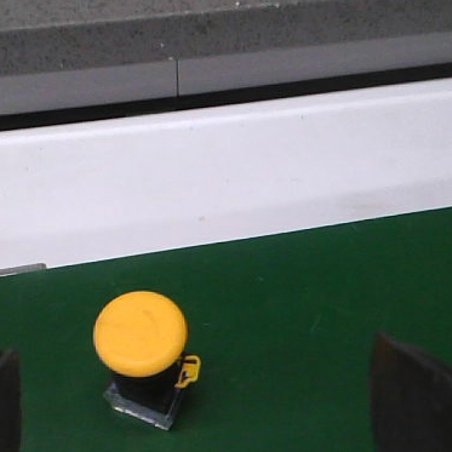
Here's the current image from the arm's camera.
Before I pick it up, is the yellow button located at (141,331) wider than 9.1 centimetres? Answer: No.
From where this photo was taken, how far away is the yellow button located at (141,331) (centimetres)? Answer: Maybe 25.1 centimetres.
